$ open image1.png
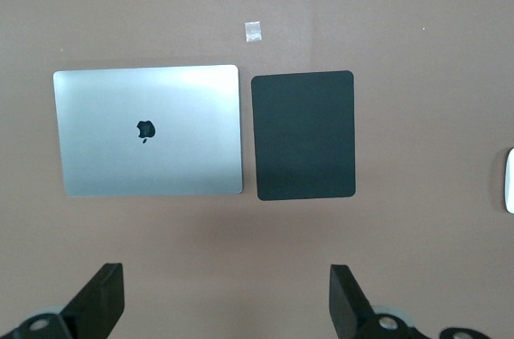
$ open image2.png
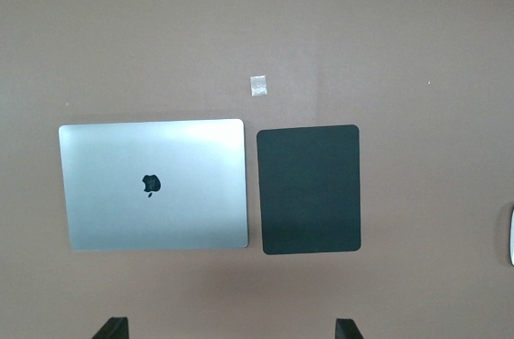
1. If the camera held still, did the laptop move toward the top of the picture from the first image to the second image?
No.
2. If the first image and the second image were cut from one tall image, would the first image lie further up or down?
Down.
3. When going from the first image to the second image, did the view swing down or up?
Up.
